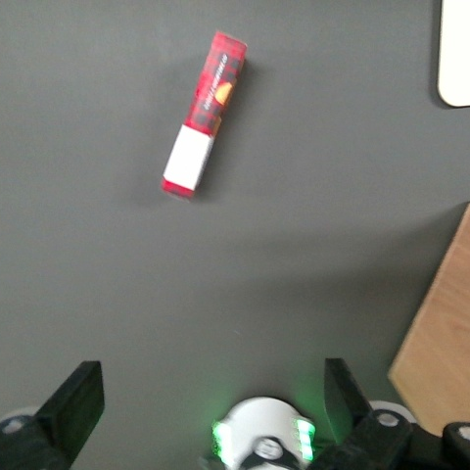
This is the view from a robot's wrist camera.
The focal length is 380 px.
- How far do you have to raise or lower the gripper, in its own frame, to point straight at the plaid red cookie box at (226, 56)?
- 22.6 centimeters up
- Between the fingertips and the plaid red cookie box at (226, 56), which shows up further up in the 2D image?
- the plaid red cookie box at (226, 56)
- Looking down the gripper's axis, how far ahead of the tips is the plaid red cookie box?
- 34.8 centimeters
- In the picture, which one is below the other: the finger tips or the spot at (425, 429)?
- the spot at (425, 429)
